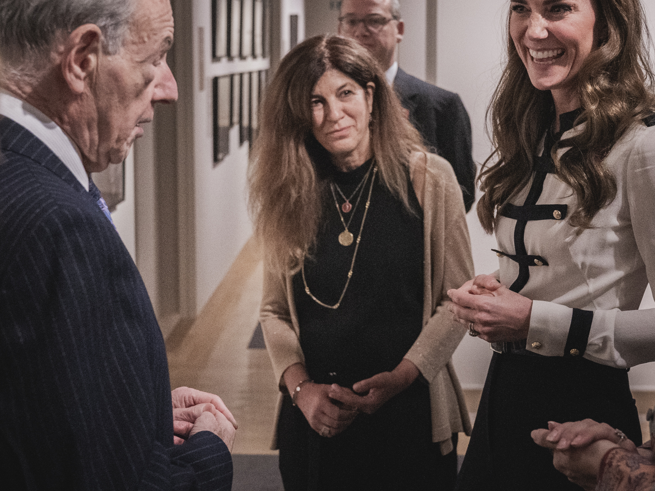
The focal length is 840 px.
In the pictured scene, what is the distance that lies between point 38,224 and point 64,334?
14 cm

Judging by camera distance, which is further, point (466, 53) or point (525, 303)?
point (466, 53)

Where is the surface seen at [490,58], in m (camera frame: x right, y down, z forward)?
(0.83, -0.96, 4.23)

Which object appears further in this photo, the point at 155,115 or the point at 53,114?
the point at 155,115

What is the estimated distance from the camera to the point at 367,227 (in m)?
2.33

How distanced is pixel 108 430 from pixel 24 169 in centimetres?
35

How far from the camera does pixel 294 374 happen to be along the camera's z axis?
2336 millimetres

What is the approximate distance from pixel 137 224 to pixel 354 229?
10.5ft

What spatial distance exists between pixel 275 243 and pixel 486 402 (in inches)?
32.2

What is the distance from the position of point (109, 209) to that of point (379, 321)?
2455 mm

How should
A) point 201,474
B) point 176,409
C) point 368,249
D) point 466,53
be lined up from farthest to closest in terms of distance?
point 466,53 → point 368,249 → point 176,409 → point 201,474

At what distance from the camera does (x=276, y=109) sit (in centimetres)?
245

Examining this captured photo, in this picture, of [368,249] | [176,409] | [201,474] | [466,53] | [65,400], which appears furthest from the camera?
[466,53]

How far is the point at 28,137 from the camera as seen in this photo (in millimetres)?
1131

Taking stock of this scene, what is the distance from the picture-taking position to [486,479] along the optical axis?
181 cm

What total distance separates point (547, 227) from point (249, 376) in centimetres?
343

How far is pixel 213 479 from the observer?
1268 millimetres

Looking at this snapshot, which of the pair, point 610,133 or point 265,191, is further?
point 265,191

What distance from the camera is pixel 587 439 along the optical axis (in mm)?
1343

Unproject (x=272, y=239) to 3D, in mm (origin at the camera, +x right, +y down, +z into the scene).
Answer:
(-156, -19, 2399)

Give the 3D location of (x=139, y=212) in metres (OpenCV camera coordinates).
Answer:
(-1.18, -0.21, 5.37)

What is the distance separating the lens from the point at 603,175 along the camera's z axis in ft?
5.34

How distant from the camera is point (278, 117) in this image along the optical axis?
2.45 metres
